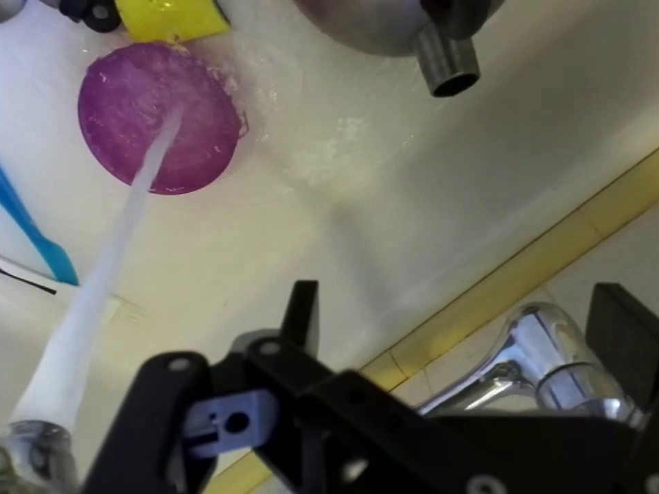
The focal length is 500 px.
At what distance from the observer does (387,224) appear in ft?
1.498

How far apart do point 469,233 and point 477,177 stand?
0.055 metres

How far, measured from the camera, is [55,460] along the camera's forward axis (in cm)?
14.5

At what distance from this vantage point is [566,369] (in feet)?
0.639

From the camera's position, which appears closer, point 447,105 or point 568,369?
point 568,369

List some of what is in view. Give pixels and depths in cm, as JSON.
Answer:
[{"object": "purple bowl", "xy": [121, 103], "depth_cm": 39.6}, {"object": "faucet", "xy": [547, 342], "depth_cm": 20.7}]

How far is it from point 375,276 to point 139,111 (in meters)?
0.230

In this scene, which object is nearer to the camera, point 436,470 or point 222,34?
point 436,470

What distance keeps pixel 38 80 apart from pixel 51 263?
0.594ft

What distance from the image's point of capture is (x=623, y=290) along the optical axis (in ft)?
0.470

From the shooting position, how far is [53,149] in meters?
0.458

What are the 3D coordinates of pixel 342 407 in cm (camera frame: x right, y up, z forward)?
(0.2, -2.8, 8.8)

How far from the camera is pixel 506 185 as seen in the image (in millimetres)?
383

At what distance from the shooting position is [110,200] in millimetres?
486

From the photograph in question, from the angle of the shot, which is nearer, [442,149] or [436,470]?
[436,470]

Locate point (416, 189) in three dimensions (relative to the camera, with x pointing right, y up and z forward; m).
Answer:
(0.079, 0.052, 0.454)

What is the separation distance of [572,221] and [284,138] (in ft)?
0.841

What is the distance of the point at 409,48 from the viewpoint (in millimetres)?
342
